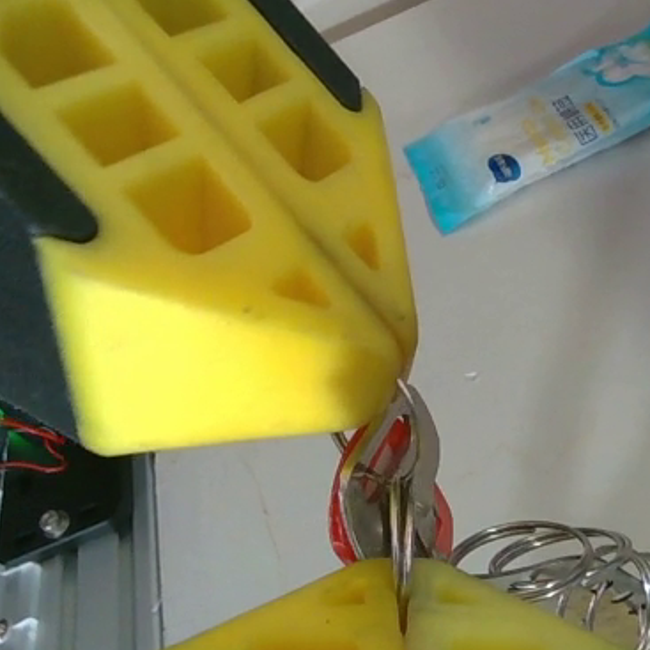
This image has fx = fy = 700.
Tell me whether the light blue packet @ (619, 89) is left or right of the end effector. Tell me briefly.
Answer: It's right for the light blue packet @ (619, 89).
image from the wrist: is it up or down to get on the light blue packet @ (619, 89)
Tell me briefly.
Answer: Up, as the camera sees it.
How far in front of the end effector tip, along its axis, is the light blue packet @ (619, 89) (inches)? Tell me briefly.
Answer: That'd be 13.5 inches.
